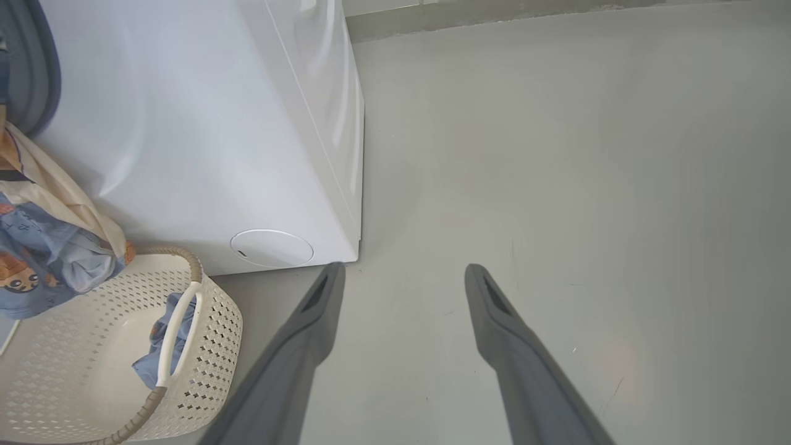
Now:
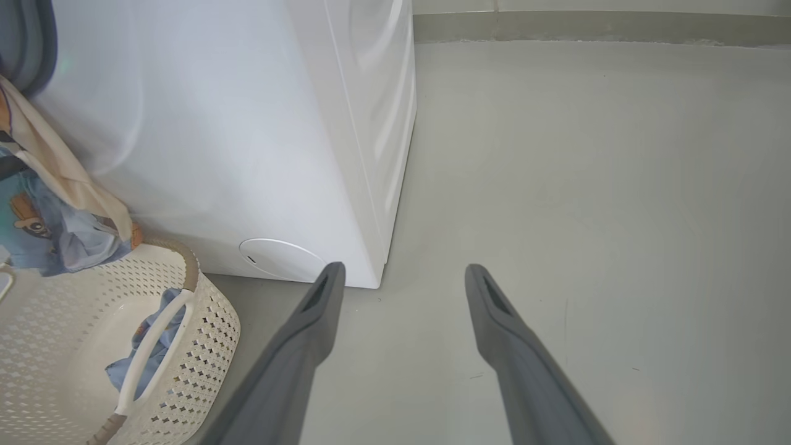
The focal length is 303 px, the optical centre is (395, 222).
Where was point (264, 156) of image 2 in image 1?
[246, 156]
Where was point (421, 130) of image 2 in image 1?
[372, 121]
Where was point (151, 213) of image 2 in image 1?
[148, 226]
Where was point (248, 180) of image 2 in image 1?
[235, 178]
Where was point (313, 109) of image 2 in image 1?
[281, 112]
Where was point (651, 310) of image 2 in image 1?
[577, 234]
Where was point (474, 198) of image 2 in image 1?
[427, 172]
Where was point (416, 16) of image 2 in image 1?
[350, 18]
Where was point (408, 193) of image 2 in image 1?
[370, 177]
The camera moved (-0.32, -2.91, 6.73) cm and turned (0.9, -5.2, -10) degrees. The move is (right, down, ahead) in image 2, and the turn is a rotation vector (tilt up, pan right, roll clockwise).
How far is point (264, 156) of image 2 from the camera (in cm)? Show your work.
Match in image 1: (246, 156)
Lens distortion: small
Without the rotation = (246, 156) rotated by (-0.9, 5.2, 10) degrees = (292, 142)
Shift in x = 292 - 264 = 28 px
Pixels from centre = 292 - 395 = -103 px
Depth = (focal length · move right - pixels from centre · move ahead) / shift = (303 · (-0.32) - (-103) · 6.73) / 28 = (-96.96 - (-693.19)) / 28 = 596.23 / 28 = 21.3 cm
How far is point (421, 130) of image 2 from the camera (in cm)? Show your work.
Match in image 1: (372, 121)
Lens distortion: small
Without the rotation = (372, 121) rotated by (-0.9, 5.2, 10) degrees = (417, 126)
Shift in x = 417 - 421 = -4 px, too small to triangulate
Depth ≈ 60.0 cm
